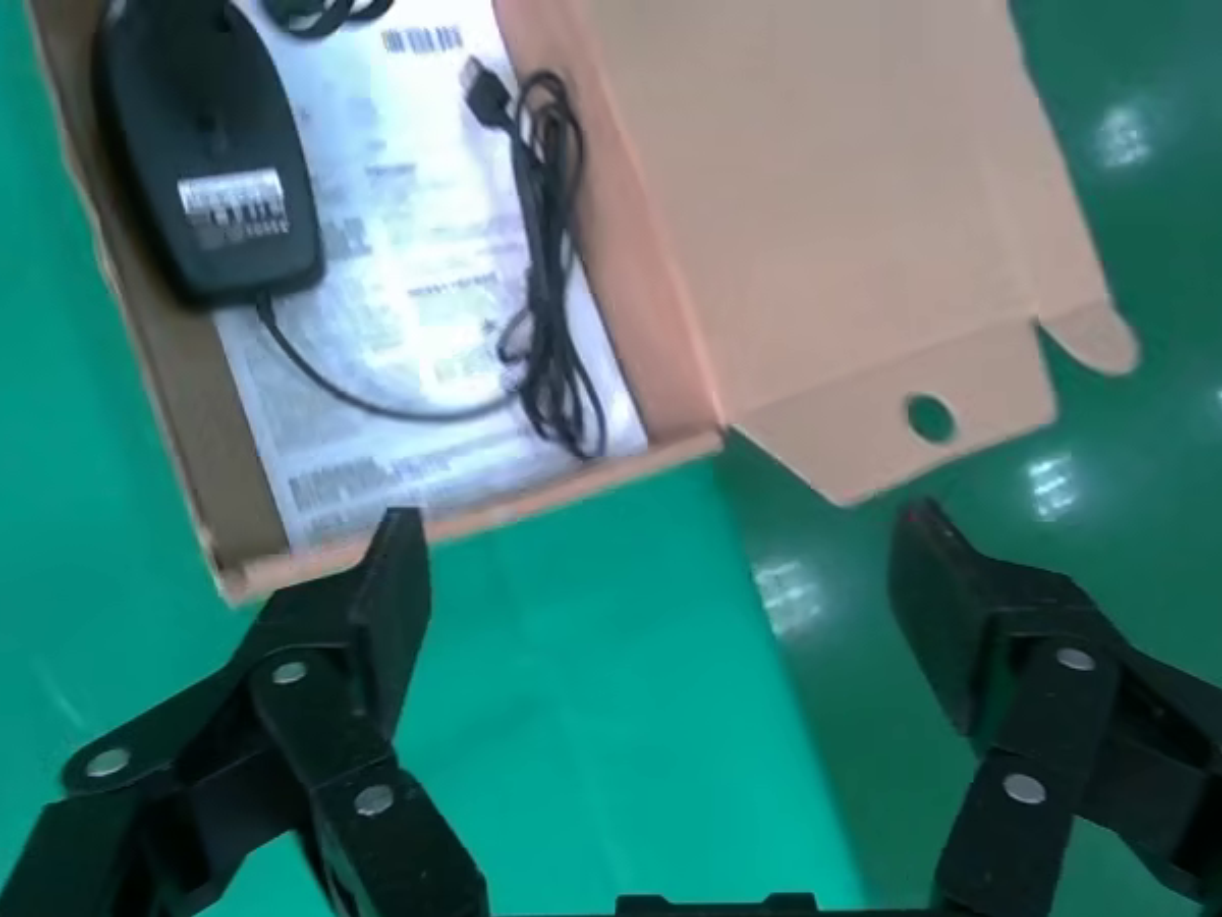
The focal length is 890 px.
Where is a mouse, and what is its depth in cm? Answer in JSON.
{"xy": [194, 111], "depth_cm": 28.3}
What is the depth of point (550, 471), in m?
0.344
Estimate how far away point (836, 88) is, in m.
0.369
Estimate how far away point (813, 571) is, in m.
0.401
